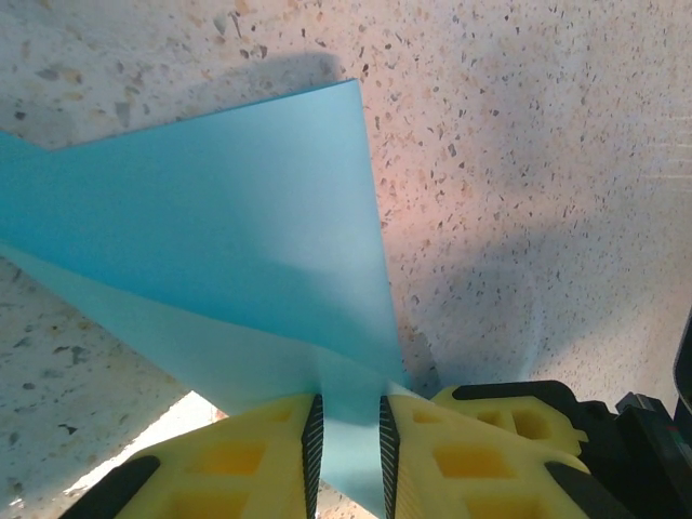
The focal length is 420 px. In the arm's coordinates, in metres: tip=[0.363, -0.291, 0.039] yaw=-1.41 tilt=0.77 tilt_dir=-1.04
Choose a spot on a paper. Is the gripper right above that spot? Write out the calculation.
Paper: at (208, 231)
Where the gripper would land: (285, 370)
Error right in the image ≈ -0.018 m
Error up in the image ≈ 0.039 m
Image right, in the arm's axes = (cos(yaw), sin(yaw)) = (cos(-1.41), sin(-1.41)) = (0.160, -0.987)
Image up, in the arm's axes = (-sin(yaw), cos(yaw)) = (0.987, 0.160)
Move = error right · image right + error up · image up = -0.018 · (0.160, -0.987) + 0.039 · (0.987, 0.160) = (0.036, 0.024) m
New position = tip + move = (0.363, -0.291) + (0.036, 0.024) = (0.399, -0.267) m
Distance to move = √(0.036² + 0.024²) = 0.043 m
Lined up (within 0.02 m)? 0.043 ≥ 0.02, so no
